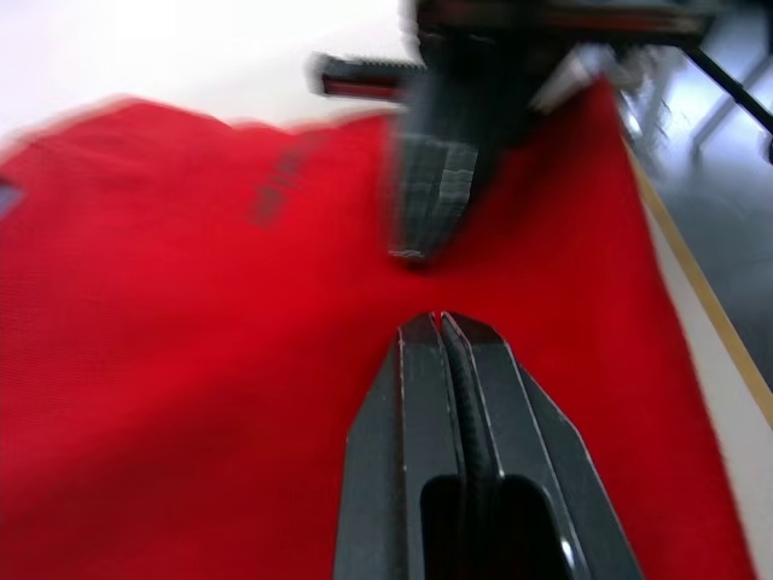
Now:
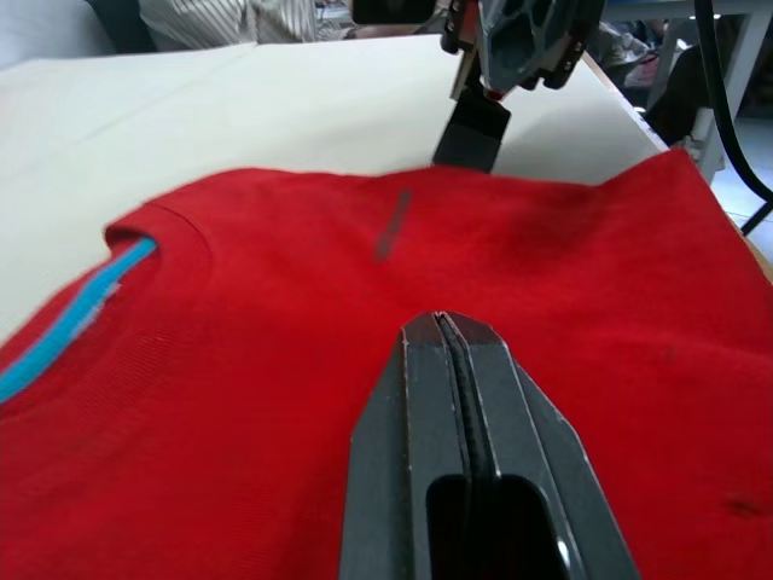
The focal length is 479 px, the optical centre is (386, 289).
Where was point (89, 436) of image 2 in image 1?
out of view
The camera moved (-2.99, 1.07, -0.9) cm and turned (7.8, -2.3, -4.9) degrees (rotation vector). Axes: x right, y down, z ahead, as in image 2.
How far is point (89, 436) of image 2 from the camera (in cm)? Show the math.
In image 1: out of view, so can't triangulate
Estimated depth ~ 10.4 cm
